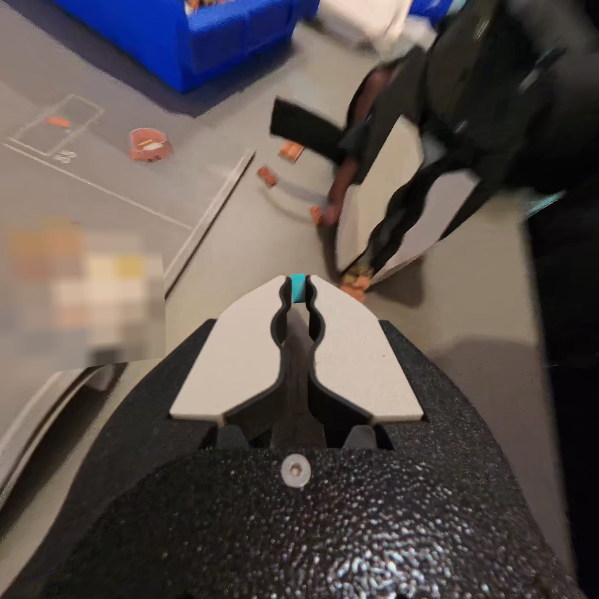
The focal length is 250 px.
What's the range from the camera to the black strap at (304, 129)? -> Approx. 16.9 centimeters
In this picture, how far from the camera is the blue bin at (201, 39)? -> Approx. 16.8 centimeters
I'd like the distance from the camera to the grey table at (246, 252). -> Approx. 17.3 centimeters
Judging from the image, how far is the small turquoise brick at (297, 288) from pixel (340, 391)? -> Approx. 7.3 centimeters
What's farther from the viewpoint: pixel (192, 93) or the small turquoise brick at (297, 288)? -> Pixel (192, 93)
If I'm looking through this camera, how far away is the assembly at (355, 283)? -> Approx. 17.2 centimeters
